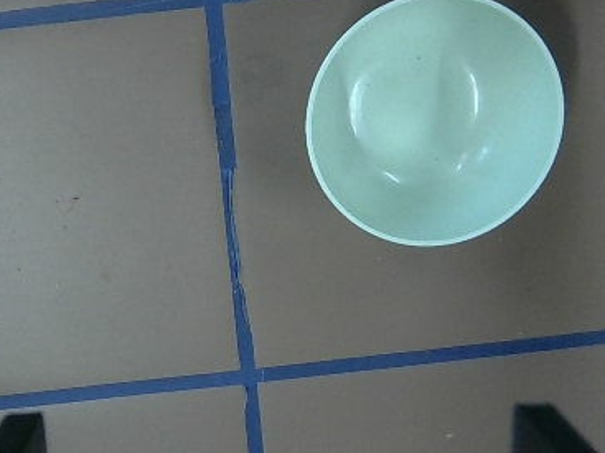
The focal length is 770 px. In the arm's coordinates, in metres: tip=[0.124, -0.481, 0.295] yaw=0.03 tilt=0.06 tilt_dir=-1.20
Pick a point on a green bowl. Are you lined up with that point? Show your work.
Green bowl: at (436, 107)
Going straight down, the gripper lands at: (229, 163)
Error right in the picture ≈ 0.121 m
Error up in the picture ≈ 0.031 m
Picture right, in the arm's axes = (cos(yaw), sin(yaw)) = (cos(0.03), sin(0.03)) = (1.000, 0.030)
Picture up, in the arm's axes = (-sin(yaw), cos(yaw)) = (-0.030, 1.000)
Move = error right × picture right + error up × picture up = 0.121 × (1.000, 0.030) + 0.031 × (-0.030, 1.000) = (0.120, 0.035) m
Target = tip + move = (0.124, -0.481) + (0.120, 0.035) = (0.244, -0.446) m
Length of the move = √(0.120² + 0.035²) = 0.125 m
Lined up (within 0.02 m)? 0.125 ≥ 0.02, so no
